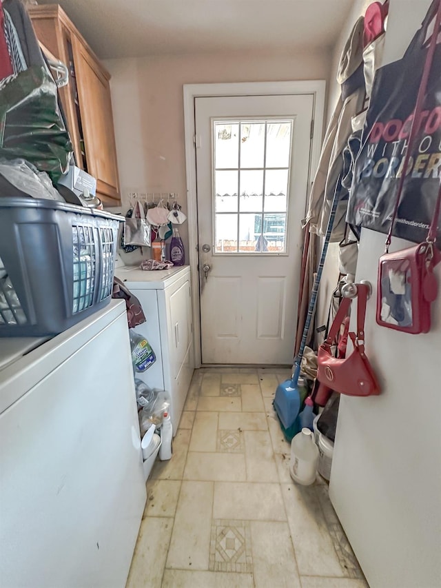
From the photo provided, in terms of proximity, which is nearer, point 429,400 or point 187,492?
point 429,400

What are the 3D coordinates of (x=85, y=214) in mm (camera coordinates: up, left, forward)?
(200, 342, 617)

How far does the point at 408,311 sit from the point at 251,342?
5.41 feet

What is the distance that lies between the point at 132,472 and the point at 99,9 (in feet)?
7.62

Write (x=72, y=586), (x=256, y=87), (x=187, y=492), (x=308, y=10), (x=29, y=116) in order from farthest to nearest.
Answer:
(x=256, y=87), (x=308, y=10), (x=187, y=492), (x=29, y=116), (x=72, y=586)

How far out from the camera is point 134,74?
1.76 m

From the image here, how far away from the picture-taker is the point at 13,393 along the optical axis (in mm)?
390

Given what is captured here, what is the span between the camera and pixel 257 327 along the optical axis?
2143 millimetres

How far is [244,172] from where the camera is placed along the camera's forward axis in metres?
1.88

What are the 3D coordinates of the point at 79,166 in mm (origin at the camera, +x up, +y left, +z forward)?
(734, 811, 1406)

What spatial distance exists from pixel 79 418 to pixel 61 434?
0.06 metres

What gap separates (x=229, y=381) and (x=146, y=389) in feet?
2.81

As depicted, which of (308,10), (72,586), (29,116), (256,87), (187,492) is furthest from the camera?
(256,87)

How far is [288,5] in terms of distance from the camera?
1361 millimetres

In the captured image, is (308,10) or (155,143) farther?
(155,143)

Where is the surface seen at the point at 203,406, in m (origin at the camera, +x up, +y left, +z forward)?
(-0.79, 0.12, 1.72)

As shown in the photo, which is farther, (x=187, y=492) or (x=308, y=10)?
(x=308, y=10)

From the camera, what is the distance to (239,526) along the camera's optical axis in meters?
1.02

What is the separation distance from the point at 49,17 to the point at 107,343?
1628mm

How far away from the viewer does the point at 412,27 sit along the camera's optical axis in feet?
2.05

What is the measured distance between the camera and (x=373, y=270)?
78 cm

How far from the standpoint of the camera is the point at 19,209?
1.55 feet

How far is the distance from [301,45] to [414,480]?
2372mm
